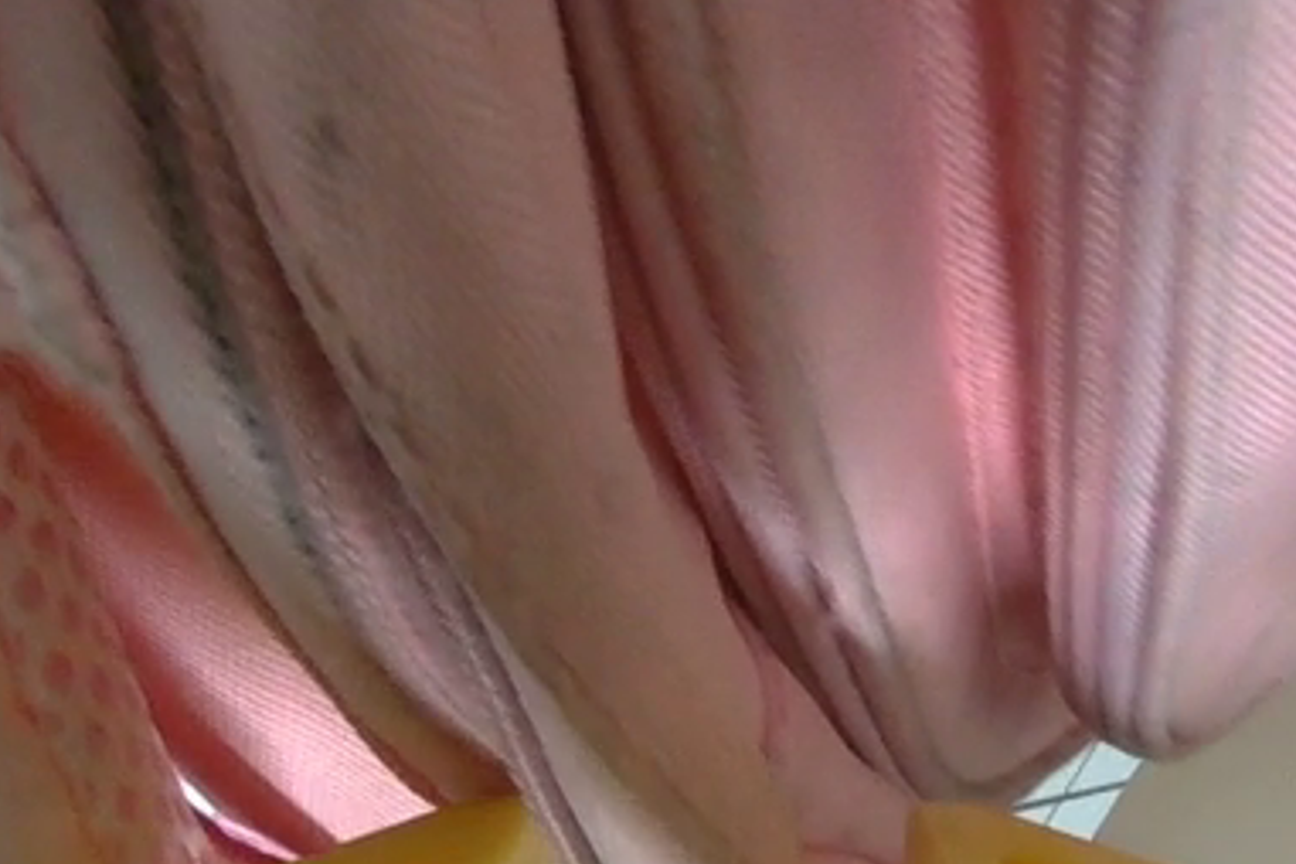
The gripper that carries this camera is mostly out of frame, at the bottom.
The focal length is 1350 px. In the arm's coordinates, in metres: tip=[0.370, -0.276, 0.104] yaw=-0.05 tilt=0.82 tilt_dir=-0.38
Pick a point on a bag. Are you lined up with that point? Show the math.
Bag: at (743, 62)
Going straight down, the gripper lands at: (724, 861)
Gap right in the picture ≈ 0.015 m
Gap up in the picture ≈ 0.051 m
Picture right, in the arm's axes = (cos(yaw), sin(yaw)) = (cos(-0.05), sin(-0.05)) = (0.999, -0.050)
Picture up, in the arm's axes = (-sin(yaw), cos(yaw)) = (0.050, 0.999)
Move = gap right × picture right + gap up × picture up = 0.015 × (0.999, -0.050) + 0.051 × (0.050, 0.999) = (0.018, 0.050) m
Goal = tip + move = (0.370, -0.276) + (0.018, 0.050) = (0.388, -0.226) m
Length of the move = √(0.018² + 0.050²) = 0.053 m
Lined up (within 0.02 m)? 0.053 ≥ 0.02, so no
